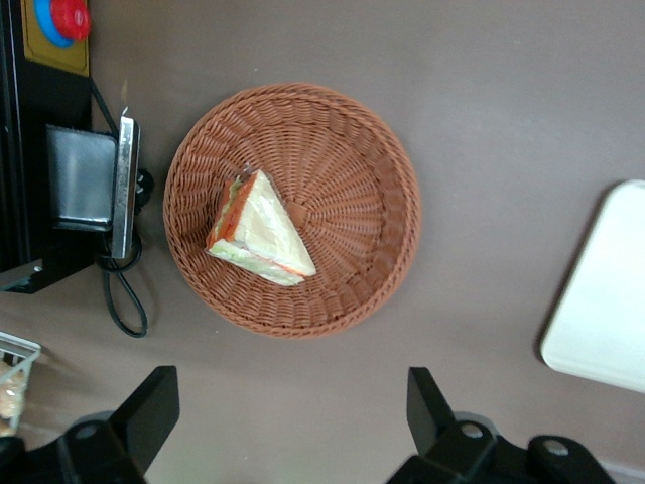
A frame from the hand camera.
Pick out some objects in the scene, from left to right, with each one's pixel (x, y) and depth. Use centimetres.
white tray: [19, 353], 53.7 cm
black metal machine: [34, 255], 39.7 cm
wrapped sandwich: [253, 231], 39.2 cm
brown wicker basket: [348, 184], 46.6 cm

